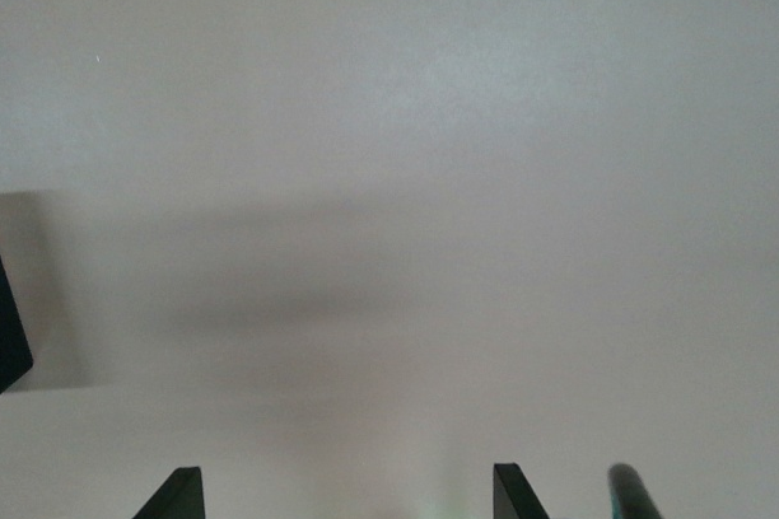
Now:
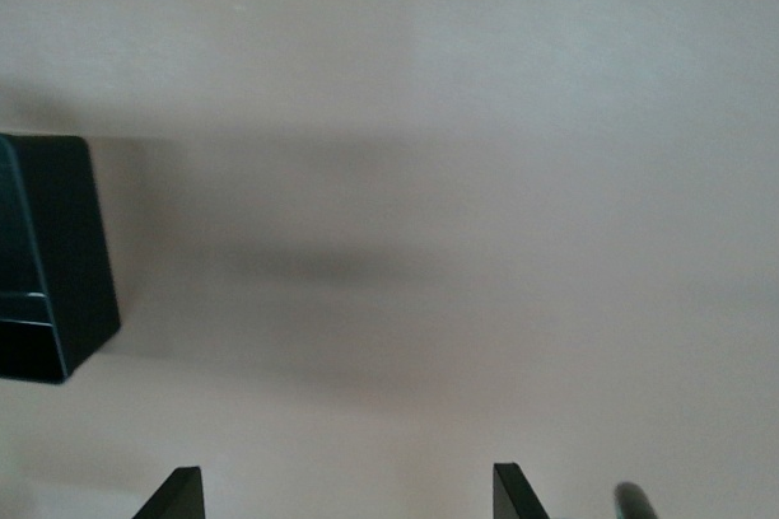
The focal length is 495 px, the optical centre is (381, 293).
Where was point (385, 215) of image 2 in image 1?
[251, 226]
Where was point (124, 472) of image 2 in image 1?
[54, 512]
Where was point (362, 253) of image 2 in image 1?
[238, 262]
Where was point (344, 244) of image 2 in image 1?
[222, 257]
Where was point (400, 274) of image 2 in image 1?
[274, 274]
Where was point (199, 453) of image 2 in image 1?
[125, 476]
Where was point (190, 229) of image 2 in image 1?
[86, 264]
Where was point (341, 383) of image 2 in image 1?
[243, 381]
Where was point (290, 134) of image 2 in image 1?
[161, 170]
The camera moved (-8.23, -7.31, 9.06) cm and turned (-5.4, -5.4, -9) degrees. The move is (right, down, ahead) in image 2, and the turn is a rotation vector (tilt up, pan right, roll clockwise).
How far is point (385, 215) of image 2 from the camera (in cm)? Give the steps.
In image 1: (251, 226)
Lens distortion: small
Corrected for the turn = (251, 226) rotated by (5.4, 5.4, 9) degrees = (313, 164)
Parallax in x = 313 - 385 = -72 px
Pixels from centre = 313 - 381 = -68 px
Depth = (focal length * move right - pixels from centre * move ahead) / parallax = (495 * (-8.23) - (-68) * 9.06) / (-72) = (-4073.85 - (-616.08)) / (-72) = -3457.77 / (-72) = 48.0 cm
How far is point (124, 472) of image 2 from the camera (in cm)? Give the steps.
In image 1: (54, 512)
Lens distortion: small
Corrected for the turn = (54, 512) rotated by (5.4, 5.4, 9) degrees = (102, 403)
Parallax in y = 403 - 472 = -69 px
Pixels from centre = 403 - 293 = 110 px
Depth = (focal length * move down - pixels from centre * move ahead) / parallax = (495 * (-7.31) - 110 * 9.06) / (-69) = (-3618.45 - 996.6) / (-69) = -4615.05 / (-69) = 66.9 cm
